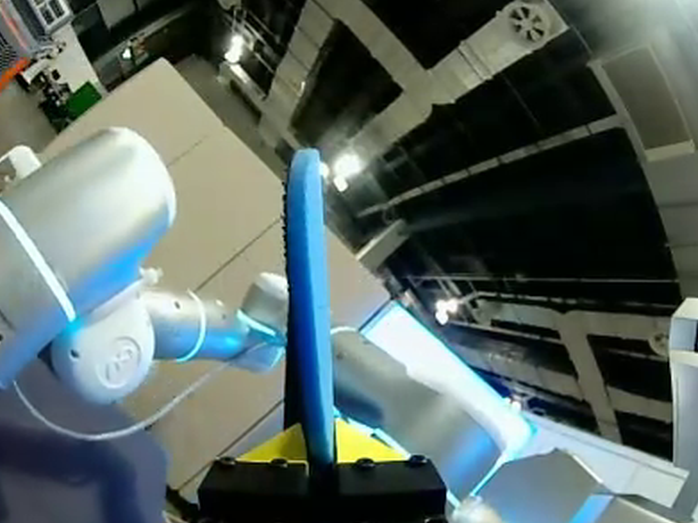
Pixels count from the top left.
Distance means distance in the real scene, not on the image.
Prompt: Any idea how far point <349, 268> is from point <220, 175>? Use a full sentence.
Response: The distance of point <349, 268> from point <220, 175> is about 0.98 metres.

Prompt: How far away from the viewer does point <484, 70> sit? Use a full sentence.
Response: Looking through the camera, point <484, 70> is about 4.67 metres away.

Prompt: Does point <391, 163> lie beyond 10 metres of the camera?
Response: no

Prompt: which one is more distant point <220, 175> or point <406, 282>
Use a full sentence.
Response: Of the two, point <220, 175> and point <406, 282>, the farther is point <406, 282>.

